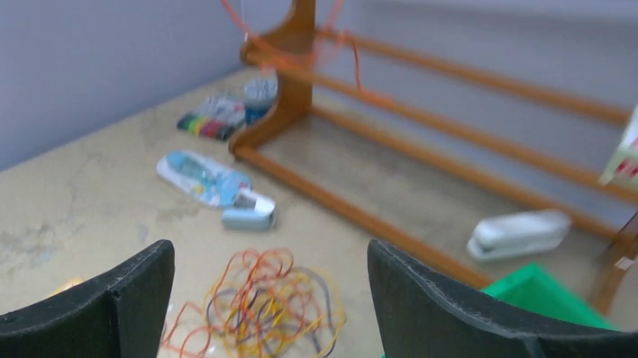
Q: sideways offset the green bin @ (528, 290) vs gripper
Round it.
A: 0.23 meters right.
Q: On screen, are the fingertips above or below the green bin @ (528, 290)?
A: Above.
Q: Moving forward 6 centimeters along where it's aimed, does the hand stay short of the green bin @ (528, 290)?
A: yep
